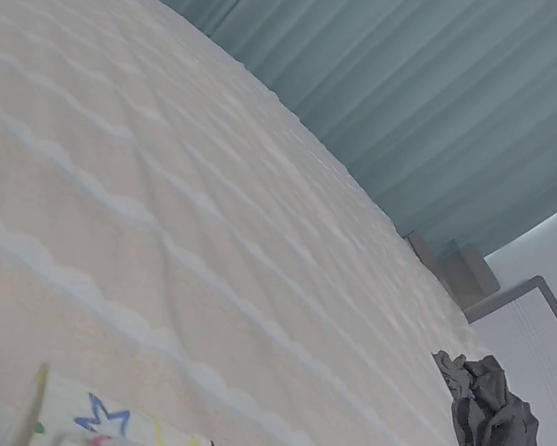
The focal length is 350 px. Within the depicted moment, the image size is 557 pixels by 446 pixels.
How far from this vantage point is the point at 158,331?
0.168 meters

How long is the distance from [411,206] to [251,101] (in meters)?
1.241

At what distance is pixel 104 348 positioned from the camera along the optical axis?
13.4 cm

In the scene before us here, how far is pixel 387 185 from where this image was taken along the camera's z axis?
1712 millimetres

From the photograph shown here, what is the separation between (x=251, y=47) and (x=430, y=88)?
711mm

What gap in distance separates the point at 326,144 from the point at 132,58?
3.996 feet

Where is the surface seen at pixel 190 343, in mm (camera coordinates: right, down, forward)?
(-46, 65, 181)

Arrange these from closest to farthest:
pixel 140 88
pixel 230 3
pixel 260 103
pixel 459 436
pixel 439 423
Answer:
pixel 140 88, pixel 439 423, pixel 459 436, pixel 260 103, pixel 230 3

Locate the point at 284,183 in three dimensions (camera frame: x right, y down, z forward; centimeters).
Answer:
(0.9, -5.7, 53.3)

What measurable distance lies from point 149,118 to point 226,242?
15.0 centimetres

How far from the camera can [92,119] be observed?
25.4 cm

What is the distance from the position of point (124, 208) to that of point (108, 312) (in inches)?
3.25

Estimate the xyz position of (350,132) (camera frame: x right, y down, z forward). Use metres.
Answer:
(0.304, -0.375, 1.552)

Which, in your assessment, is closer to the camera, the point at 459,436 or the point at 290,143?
the point at 459,436

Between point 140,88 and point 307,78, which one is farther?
point 307,78

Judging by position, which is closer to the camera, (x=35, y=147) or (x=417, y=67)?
(x=35, y=147)

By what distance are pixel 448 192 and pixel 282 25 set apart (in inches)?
40.86

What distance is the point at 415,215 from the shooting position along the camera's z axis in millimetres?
1826

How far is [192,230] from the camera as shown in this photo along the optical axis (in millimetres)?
258

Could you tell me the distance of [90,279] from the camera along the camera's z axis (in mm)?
153

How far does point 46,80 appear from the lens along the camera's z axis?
0.803 feet

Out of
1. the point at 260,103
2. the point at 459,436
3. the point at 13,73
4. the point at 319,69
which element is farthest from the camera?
the point at 319,69

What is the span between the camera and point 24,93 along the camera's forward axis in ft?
0.697
